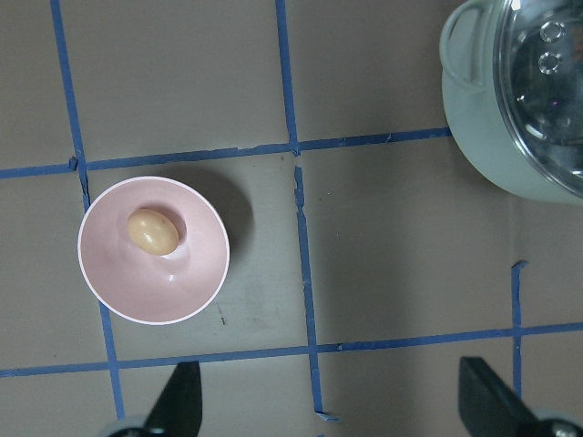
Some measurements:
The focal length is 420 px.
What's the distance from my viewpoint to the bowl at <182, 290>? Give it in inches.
about 18.4 inches
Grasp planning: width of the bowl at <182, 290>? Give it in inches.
about 5.8 inches
